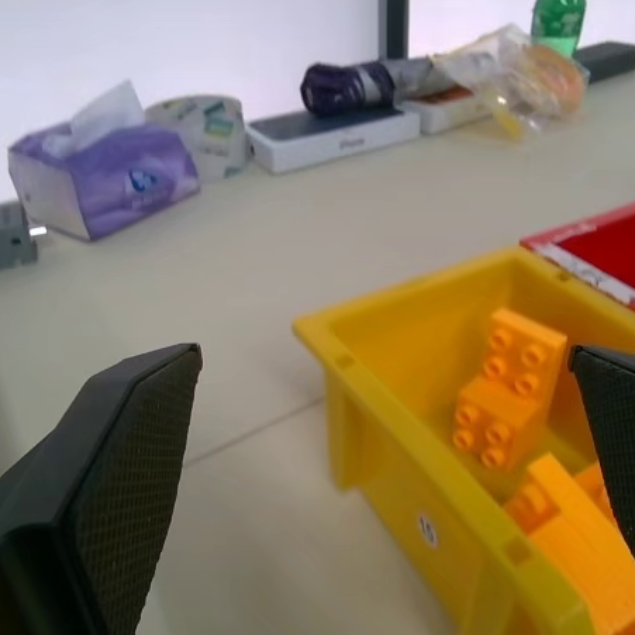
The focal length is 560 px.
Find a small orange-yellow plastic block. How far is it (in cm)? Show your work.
Position in the image: (501, 406)
Edge pixels: (483, 461), (538, 324)
Apparent size = √((538 − 483)² + (461 − 324)²) = 148 px
True size ≈ 6.3 cm
Depth = focal length × true size ÷ apparent size = 560 × 6.3 ÷ 148 = 23.8 cm
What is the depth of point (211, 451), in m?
0.266
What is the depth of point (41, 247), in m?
0.442
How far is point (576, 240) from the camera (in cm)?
27.7
